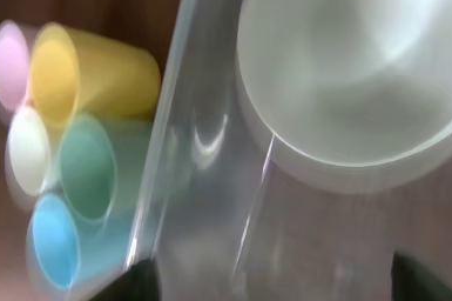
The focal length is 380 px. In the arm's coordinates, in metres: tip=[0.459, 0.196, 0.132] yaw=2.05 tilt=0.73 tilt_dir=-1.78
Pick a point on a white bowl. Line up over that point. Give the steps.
White bowl: at (372, 42)
Going straight down, the gripper lands at: (412, 200)
Error right in the picture: about -0.022 m
Error up in the picture: about 0.092 m
Picture right, in the arm's axes = (cos(yaw), sin(yaw)) = (cos(2.05), sin(2.05)) = (-0.461, 0.887)
Picture up, in the arm's axes = (-sin(yaw), cos(yaw)) = (-0.887, -0.461)
Move = error right * picture right + error up * picture up = -0.022 * (-0.461, 0.887) + 0.092 * (-0.887, -0.461) = (-0.071, -0.062) m
Goal = tip + move = (0.459, 0.196) + (-0.071, -0.062) = (0.388, 0.134) m
Length of the move = sqrt((-0.071)^2 + (-0.062)^2) = 0.094 m
Lined up already (within 0.02 m)? 0.094 >= 0.02, so no
